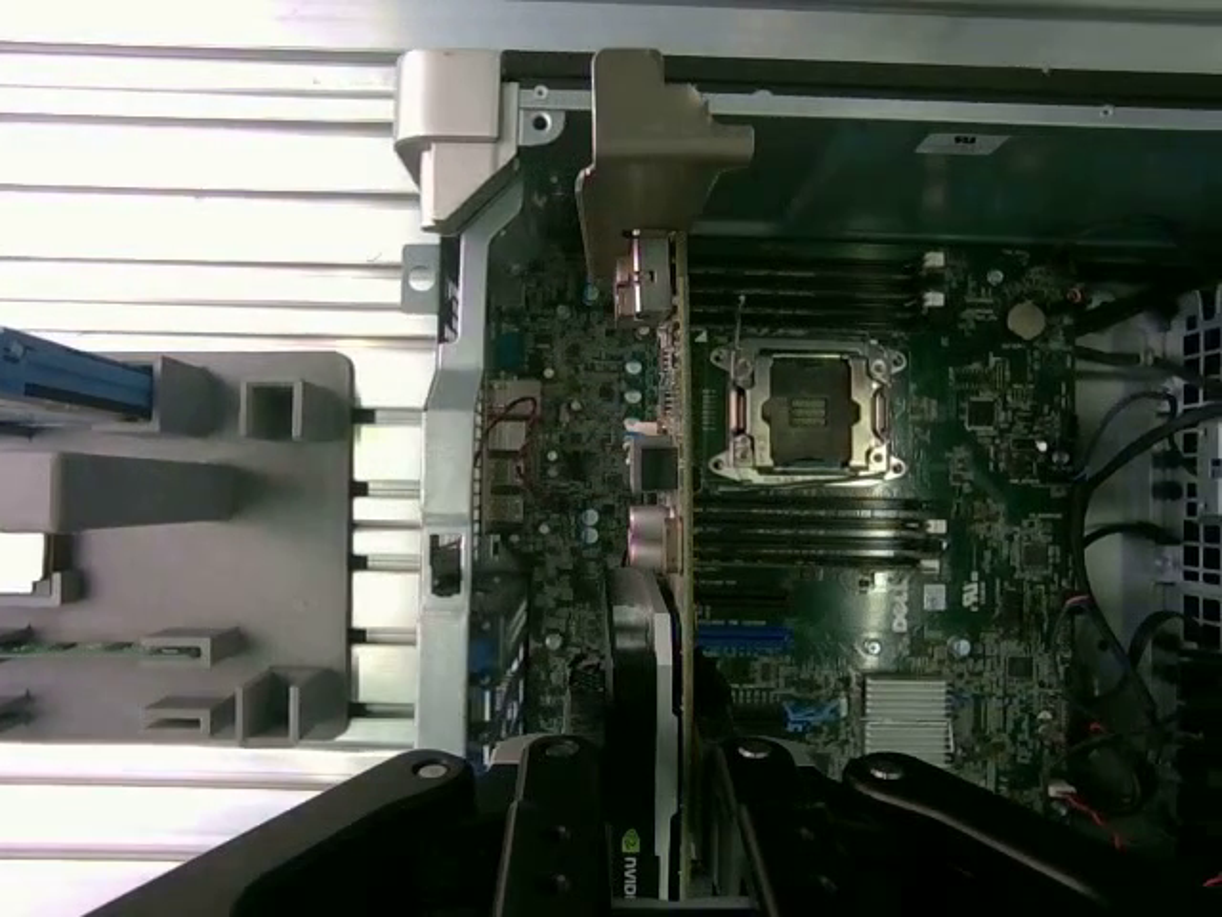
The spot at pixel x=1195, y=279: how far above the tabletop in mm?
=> around 17 mm
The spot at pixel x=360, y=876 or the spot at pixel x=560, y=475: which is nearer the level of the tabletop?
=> the spot at pixel x=560, y=475
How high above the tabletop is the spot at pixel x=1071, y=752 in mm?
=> around 16 mm
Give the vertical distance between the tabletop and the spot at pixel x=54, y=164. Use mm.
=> around 0 mm
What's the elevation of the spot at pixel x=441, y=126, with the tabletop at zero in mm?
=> around 167 mm
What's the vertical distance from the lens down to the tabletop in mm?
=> around 406 mm
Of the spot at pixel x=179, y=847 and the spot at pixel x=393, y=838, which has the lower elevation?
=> the spot at pixel x=179, y=847
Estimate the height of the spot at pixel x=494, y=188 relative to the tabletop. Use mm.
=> around 156 mm
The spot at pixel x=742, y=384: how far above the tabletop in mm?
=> around 18 mm
